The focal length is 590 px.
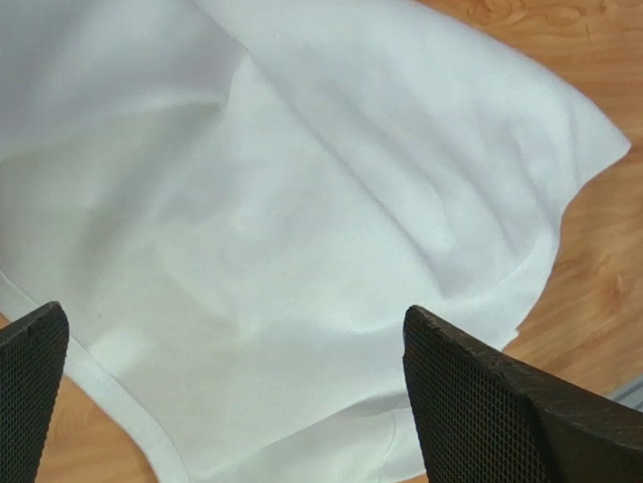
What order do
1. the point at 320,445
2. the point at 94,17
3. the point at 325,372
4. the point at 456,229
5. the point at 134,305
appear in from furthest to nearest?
the point at 456,229, the point at 320,445, the point at 325,372, the point at 134,305, the point at 94,17

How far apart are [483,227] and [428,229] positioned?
0.162 ft

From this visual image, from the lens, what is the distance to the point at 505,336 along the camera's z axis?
43.9 centimetres

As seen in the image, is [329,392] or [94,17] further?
[329,392]

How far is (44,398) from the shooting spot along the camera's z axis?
0.123 m

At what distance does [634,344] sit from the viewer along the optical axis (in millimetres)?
672

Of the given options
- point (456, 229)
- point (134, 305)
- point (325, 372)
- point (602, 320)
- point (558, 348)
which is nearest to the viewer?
point (134, 305)

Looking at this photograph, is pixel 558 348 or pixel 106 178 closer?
pixel 106 178

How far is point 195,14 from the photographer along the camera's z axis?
0.707ft

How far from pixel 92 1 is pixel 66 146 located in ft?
0.171

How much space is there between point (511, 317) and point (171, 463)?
25.6 centimetres

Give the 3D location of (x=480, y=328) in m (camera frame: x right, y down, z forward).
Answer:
(0.106, 0.059, 0.419)

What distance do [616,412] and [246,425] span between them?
248mm

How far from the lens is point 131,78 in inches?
7.67

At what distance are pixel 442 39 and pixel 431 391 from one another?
0.868 feet

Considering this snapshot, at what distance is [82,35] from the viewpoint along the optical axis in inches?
7.27

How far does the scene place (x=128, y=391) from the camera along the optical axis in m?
0.272

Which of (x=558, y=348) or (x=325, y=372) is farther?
(x=558, y=348)

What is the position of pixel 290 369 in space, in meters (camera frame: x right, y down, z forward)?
(-0.017, 0.067, 0.308)

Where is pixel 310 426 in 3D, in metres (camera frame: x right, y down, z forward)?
(-0.007, 0.108, 0.347)

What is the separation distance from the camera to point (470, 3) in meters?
0.374

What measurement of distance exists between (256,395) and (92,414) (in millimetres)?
83

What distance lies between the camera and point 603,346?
0.623m
